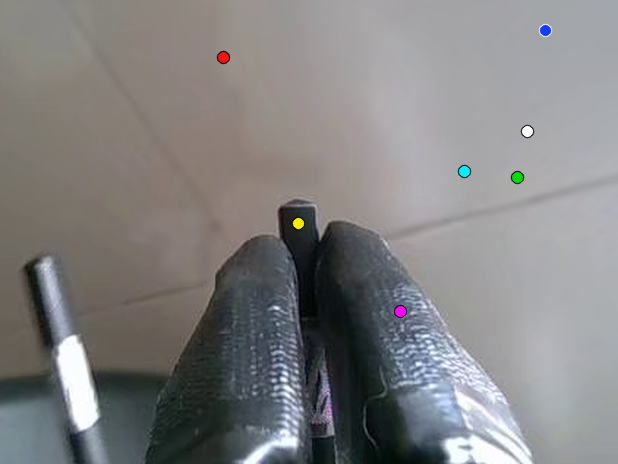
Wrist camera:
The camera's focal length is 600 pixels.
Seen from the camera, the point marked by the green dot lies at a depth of 9.2 in.
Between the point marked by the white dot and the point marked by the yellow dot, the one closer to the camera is the point marked by the yellow dot.
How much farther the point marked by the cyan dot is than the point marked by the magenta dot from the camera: 6.6 in.
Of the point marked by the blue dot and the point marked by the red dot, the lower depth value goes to the point marked by the blue dot.
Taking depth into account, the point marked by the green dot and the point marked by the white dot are 0.8 in apart.
